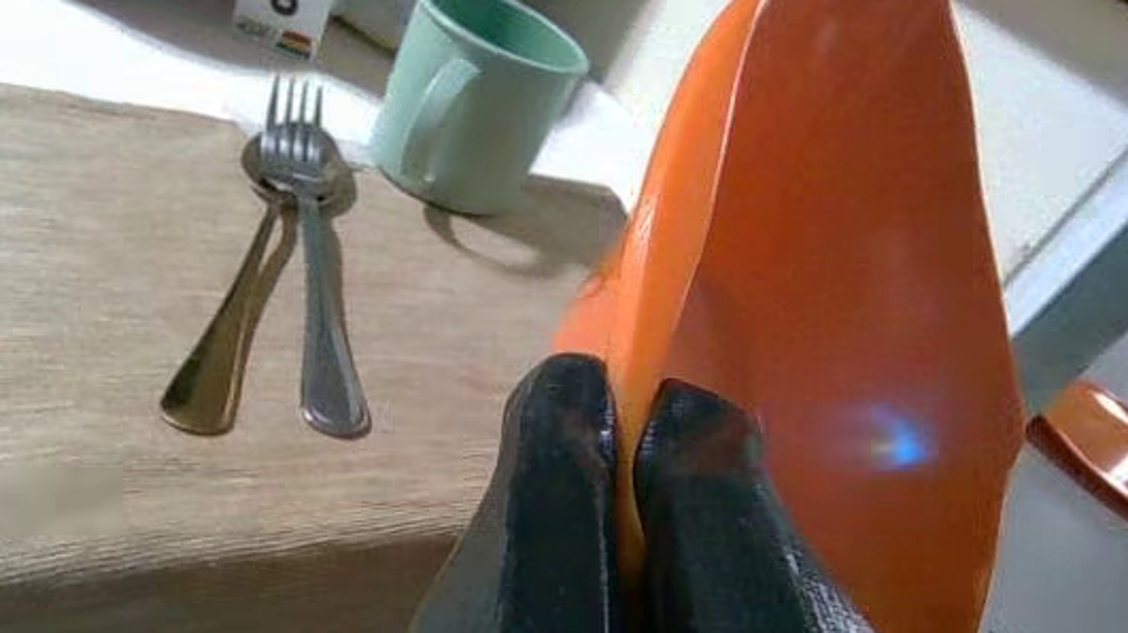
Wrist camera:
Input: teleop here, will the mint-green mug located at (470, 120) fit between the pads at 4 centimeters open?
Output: No
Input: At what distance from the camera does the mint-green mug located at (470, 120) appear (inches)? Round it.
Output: I'd say 15 inches.
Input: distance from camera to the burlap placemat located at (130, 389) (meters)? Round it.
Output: Around 0.24 meters.
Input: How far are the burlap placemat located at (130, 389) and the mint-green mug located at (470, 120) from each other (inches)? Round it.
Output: Around 8 inches, point to point.
